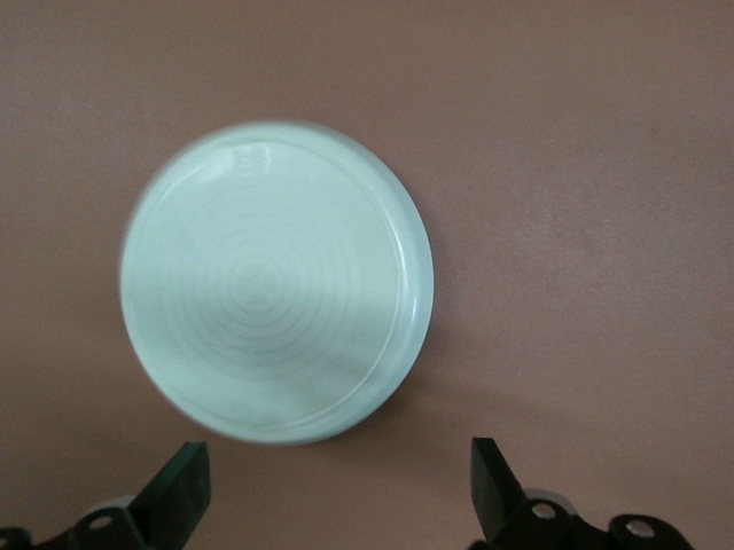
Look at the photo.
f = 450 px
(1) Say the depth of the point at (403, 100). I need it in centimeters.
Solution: 24.9 cm.
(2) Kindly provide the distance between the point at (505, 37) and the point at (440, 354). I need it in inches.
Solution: 7.0 in.
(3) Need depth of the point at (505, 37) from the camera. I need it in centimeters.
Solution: 24.2 cm.
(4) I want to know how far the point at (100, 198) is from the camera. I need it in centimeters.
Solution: 27.2 cm.
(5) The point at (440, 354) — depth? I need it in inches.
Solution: 9.7 in.
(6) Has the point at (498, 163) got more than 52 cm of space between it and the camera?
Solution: No.
